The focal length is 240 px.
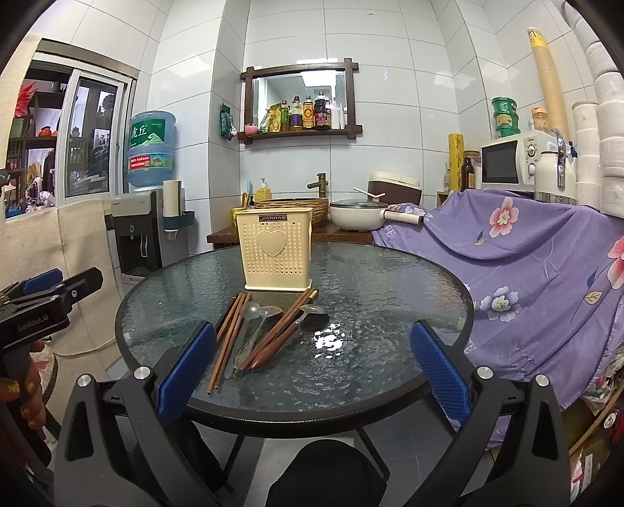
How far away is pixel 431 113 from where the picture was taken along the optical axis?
124.4 centimetres

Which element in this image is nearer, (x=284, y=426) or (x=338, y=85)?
(x=284, y=426)

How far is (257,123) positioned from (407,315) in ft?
4.958

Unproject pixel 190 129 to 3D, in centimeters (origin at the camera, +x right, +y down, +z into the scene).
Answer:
(-64.7, -65.6, 105.1)

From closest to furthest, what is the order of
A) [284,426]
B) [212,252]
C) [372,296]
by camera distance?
[284,426]
[372,296]
[212,252]

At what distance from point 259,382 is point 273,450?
2.504ft

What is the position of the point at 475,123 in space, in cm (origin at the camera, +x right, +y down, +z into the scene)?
(97.8, -76.2, 102.4)

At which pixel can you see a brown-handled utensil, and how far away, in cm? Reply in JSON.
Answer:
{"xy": [275, 347], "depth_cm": 27.5}

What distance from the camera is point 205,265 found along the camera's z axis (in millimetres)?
644

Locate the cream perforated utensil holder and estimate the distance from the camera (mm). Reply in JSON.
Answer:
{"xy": [277, 249], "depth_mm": 446}

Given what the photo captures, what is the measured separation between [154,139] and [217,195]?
479 millimetres

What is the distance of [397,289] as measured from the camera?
18.26 inches

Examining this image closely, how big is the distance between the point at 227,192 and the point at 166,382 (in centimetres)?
140.2

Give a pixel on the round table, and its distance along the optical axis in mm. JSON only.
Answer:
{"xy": [370, 280], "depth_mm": 513}

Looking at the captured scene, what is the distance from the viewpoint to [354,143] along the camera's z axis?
136.8 centimetres

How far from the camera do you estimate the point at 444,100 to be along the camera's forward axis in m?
1.199

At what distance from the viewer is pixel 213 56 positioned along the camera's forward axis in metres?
0.926

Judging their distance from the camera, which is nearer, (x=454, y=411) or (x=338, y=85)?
(x=454, y=411)

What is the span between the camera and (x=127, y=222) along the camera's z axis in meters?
0.909

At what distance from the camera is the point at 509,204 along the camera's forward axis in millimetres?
651
